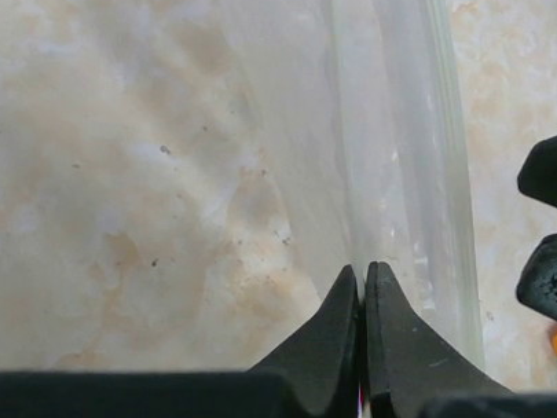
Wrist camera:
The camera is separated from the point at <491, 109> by 0.423m.
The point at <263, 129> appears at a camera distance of 0.352m.
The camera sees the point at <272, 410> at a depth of 0.035m.
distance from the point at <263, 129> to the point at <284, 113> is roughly 0.016m
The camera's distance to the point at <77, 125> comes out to 0.314m.
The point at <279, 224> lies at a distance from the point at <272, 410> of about 0.310m.
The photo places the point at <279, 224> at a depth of 0.345m.
